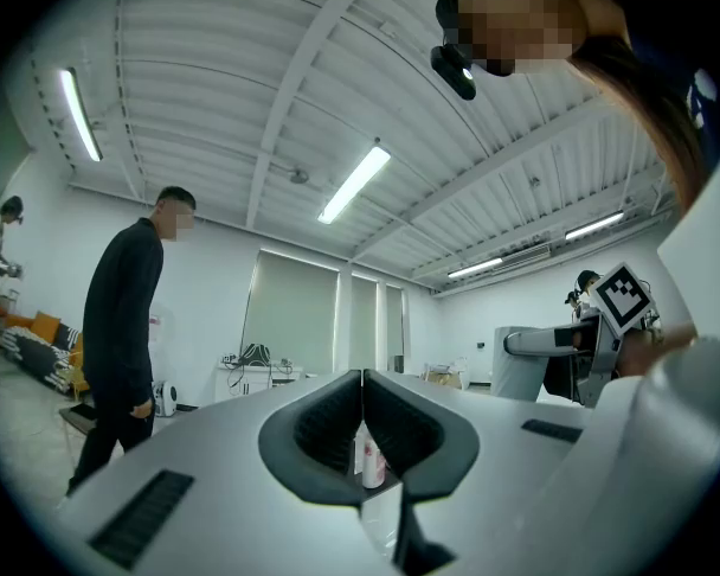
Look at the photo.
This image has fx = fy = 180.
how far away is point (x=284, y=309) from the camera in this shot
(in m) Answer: About 3.24 m.
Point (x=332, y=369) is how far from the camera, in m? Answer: Depth: 3.51 m.
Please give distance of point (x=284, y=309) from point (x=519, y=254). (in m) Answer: 5.22 m
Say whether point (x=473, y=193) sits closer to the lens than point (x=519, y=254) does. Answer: Yep.
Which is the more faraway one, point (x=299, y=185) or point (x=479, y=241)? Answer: Point (x=479, y=241) is the more distant one.
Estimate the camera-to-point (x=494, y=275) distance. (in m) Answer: Roughly 4.19 m from the viewpoint.
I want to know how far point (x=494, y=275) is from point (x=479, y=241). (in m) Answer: I get 1.55 m.
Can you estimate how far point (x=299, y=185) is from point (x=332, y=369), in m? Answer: Just about 3.38 m.
